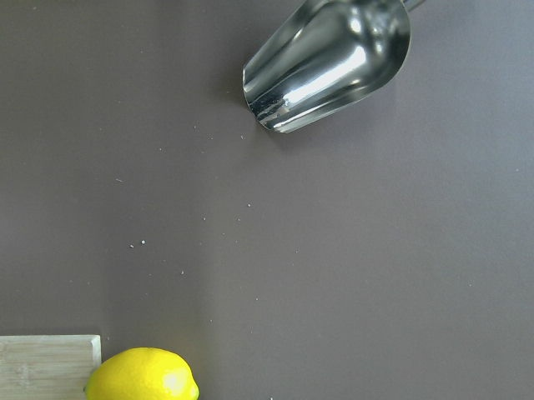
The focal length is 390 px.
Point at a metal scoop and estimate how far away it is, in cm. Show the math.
Location: (329, 62)
Edges: (244, 93), (407, 14)
Span in pixels = sqrt((407 - 244)**2 + (93 - 14)**2) = 181 px
Physical span ~ 15.0 cm
Distance = focal length * physical span / span in pixels = 390 * 15.0 / 181 = 32.3 cm
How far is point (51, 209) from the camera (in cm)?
35.5
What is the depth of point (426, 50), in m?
0.360
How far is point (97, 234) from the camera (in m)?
0.356
